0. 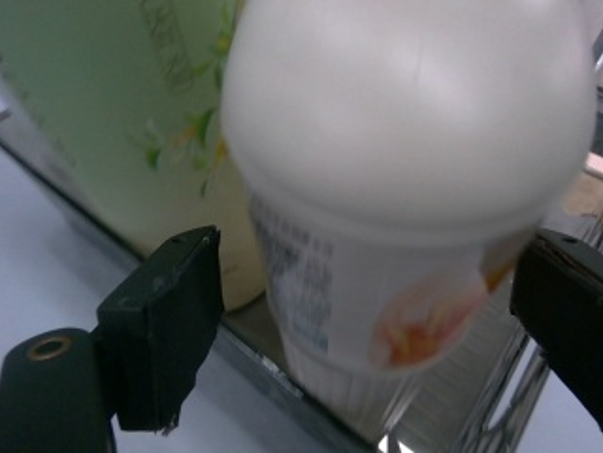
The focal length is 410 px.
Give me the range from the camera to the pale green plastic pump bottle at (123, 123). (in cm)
12 cm
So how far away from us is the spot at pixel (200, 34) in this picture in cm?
11 cm
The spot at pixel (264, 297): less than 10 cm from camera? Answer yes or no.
No
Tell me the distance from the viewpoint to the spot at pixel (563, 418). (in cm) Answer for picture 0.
18 cm
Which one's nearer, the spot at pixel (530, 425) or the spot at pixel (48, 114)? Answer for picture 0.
The spot at pixel (48, 114)
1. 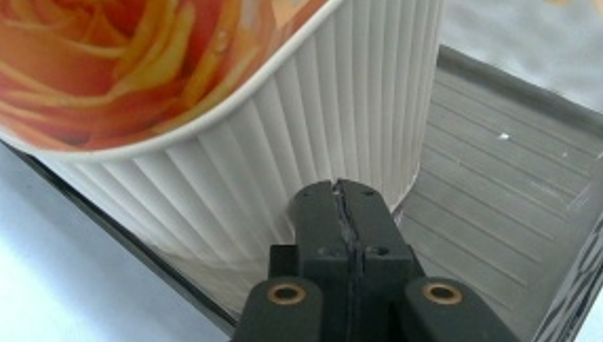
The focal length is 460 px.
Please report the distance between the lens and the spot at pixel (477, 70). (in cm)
20 cm
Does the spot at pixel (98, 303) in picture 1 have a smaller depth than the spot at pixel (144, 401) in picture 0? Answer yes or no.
No
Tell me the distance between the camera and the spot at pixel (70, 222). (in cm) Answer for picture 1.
19 cm
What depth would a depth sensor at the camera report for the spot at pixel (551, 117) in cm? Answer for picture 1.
19 cm
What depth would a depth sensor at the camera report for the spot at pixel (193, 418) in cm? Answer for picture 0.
20 cm
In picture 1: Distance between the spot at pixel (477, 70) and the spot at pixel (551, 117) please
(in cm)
4 cm
